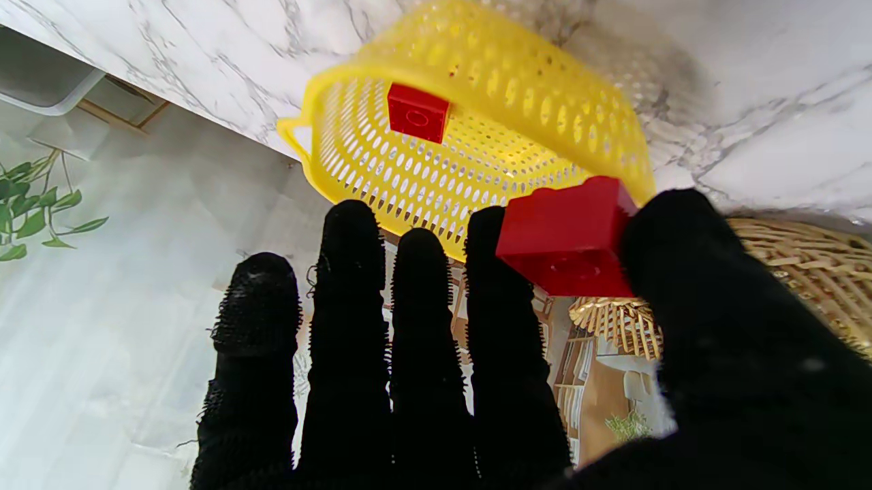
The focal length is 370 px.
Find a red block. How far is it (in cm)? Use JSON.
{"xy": [565, 234], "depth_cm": 8.5}
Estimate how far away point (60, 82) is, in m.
0.511
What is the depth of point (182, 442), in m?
0.484
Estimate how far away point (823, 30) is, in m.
0.123
